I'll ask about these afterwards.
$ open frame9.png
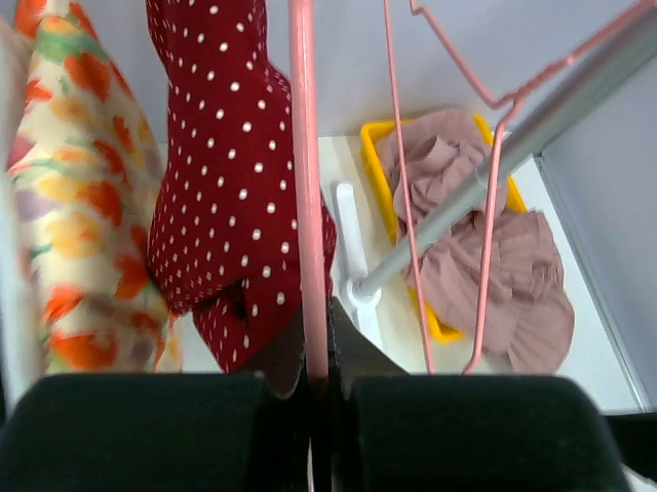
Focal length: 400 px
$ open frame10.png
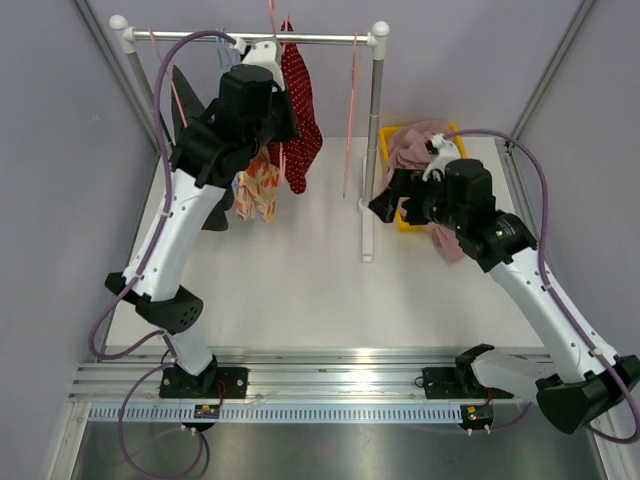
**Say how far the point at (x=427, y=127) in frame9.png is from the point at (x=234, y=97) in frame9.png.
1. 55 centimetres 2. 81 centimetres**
1

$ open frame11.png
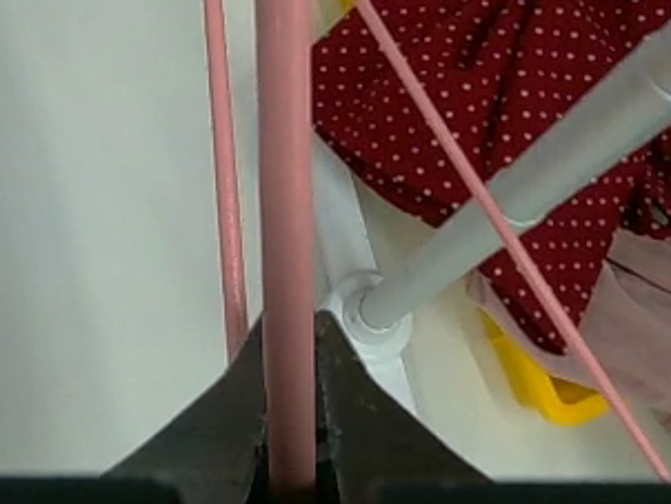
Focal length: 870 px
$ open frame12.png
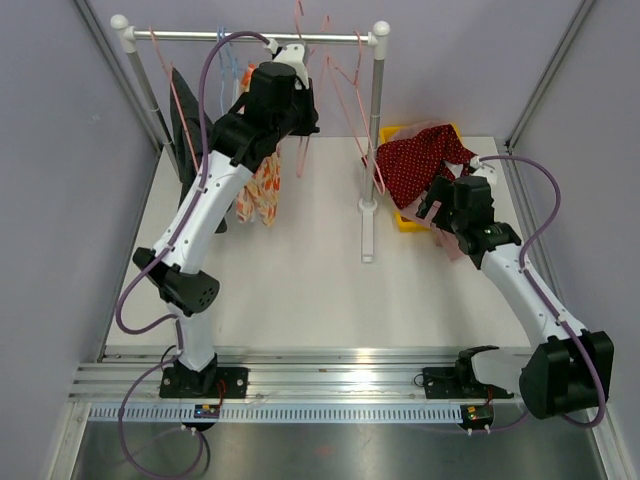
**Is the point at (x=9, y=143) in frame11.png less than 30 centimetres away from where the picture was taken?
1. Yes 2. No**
2

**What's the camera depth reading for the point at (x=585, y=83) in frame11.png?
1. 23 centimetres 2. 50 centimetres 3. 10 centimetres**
2

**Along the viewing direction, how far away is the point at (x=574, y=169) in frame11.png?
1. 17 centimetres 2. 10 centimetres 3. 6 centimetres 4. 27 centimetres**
4

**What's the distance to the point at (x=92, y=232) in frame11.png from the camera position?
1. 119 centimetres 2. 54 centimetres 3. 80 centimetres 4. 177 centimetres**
2

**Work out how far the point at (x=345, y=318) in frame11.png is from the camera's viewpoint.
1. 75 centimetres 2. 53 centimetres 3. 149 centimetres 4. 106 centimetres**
2

